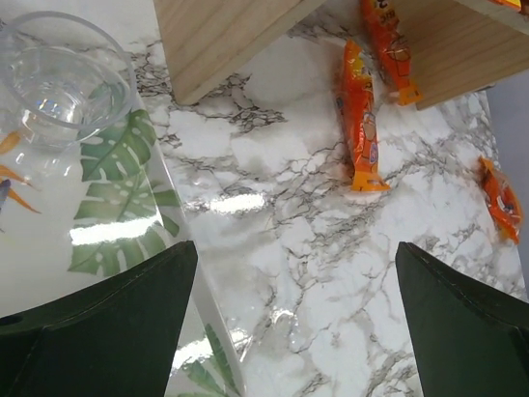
I need the image direction: is the leaf-print tray at (89, 211) up or down from the cup in this shot? Format: JSON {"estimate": "down"}
i'm wondering: would 10 in forward leave the fingertips short of the cup? Format: JSON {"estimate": false}
Would the gripper be described as being to the right of the cup? Format: JSON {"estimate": true}
Are my jaws positioned on the left of the leaf-print tray at (89, 211)? Format: JSON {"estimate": false}
